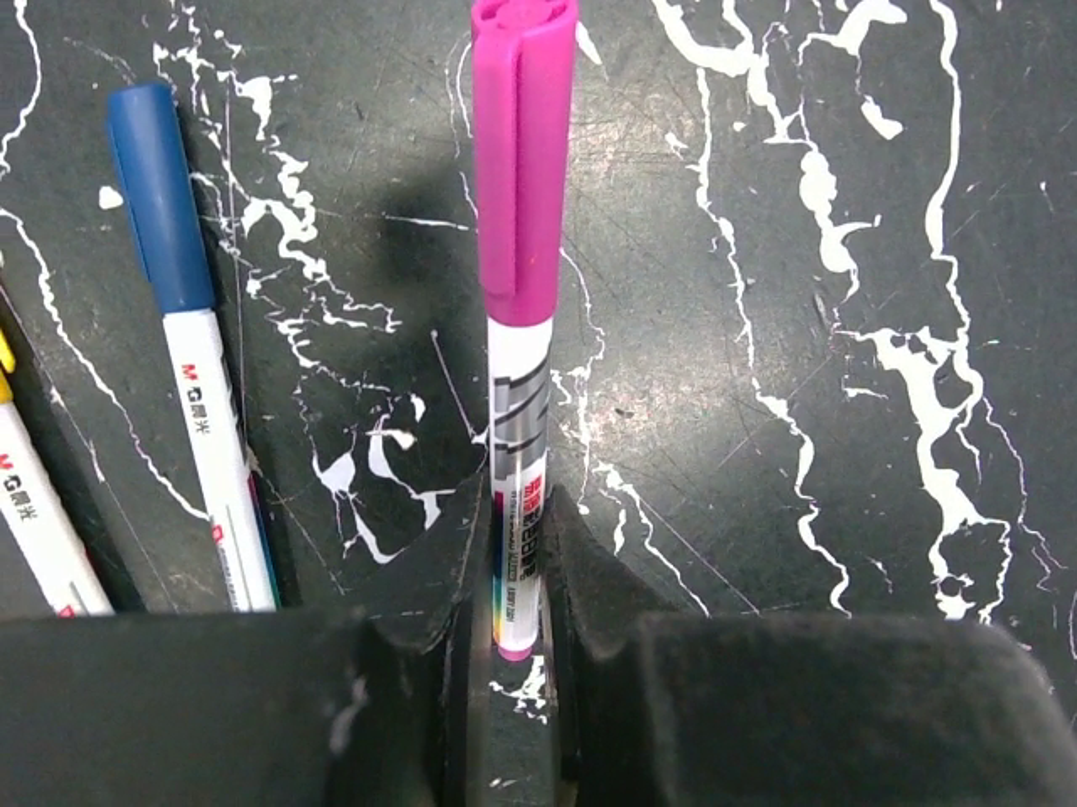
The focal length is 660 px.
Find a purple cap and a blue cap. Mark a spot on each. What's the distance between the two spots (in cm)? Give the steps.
Purple cap: at (525, 37), depth ≈ 6.8 cm
Blue cap: at (143, 125), depth ≈ 12.2 cm
Difference across the image ≈ 7.3 cm
Depth difference = 12.2 − 6.8 = 5.4 cm
Total distance = √(difference across the image² + depth difference²) = √(7.3² + 5.4²) = 9.1 cm
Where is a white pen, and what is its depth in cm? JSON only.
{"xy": [31, 508], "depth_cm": 13.8}
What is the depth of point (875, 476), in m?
0.169
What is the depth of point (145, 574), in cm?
15.3
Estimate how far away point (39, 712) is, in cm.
3.1
